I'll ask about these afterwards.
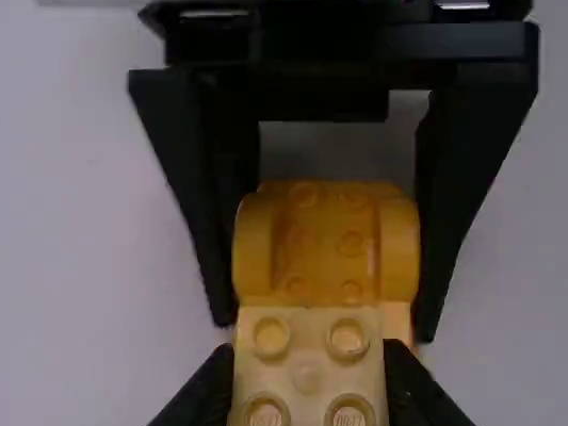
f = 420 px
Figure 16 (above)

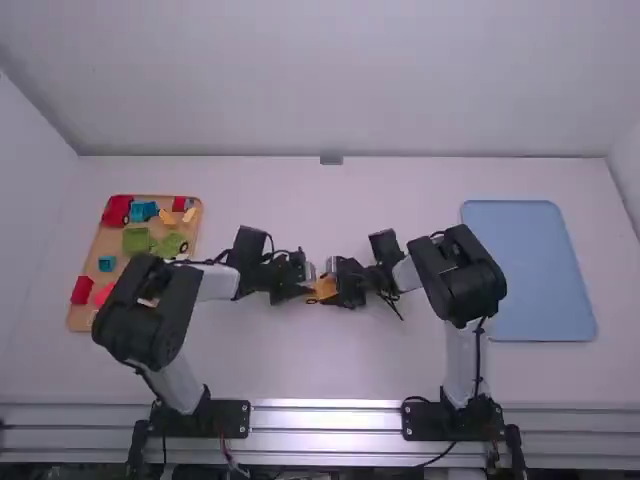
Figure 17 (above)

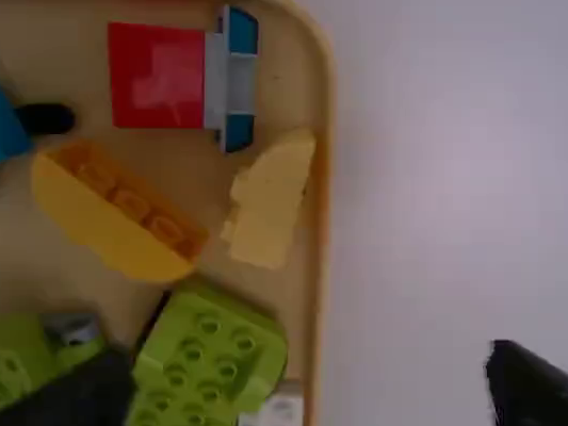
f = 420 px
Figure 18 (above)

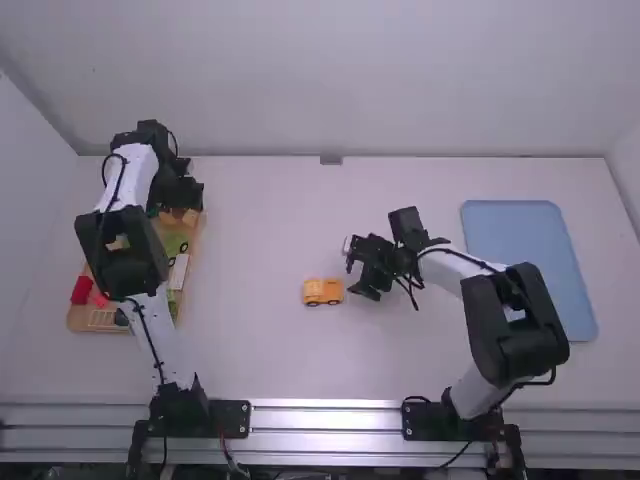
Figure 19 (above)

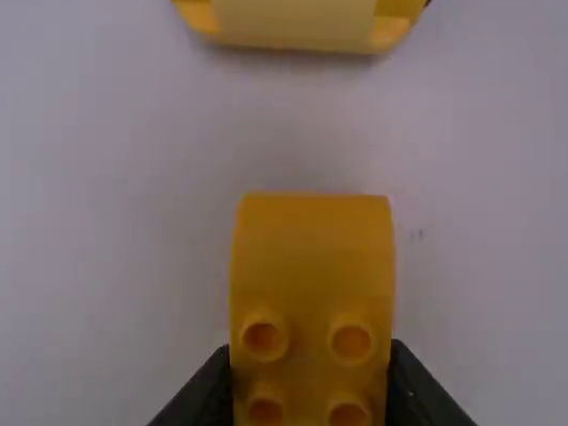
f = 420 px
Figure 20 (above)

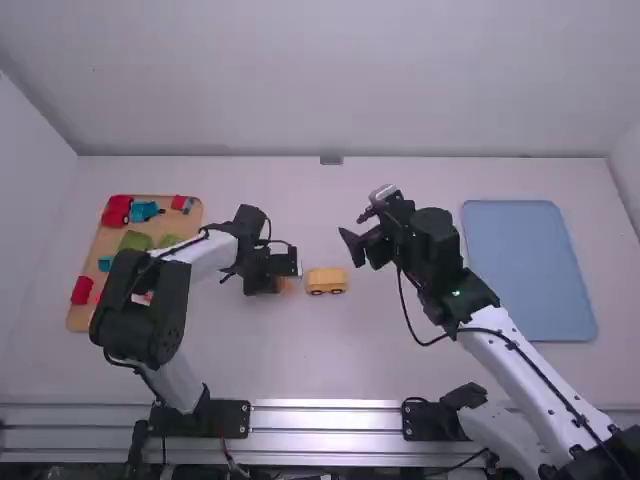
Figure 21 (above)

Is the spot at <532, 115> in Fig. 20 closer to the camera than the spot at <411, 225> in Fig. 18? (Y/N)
Y
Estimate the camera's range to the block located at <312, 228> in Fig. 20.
0.08 meters
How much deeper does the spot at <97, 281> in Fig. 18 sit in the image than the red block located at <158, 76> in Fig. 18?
0.06 meters
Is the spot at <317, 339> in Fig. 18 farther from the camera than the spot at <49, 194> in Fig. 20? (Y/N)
Y
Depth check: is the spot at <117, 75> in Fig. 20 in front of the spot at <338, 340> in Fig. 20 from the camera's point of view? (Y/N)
N
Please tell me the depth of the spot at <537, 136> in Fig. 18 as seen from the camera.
0.16 meters
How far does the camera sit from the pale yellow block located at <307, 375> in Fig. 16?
0.08 meters
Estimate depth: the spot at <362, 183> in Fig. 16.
0.12 meters
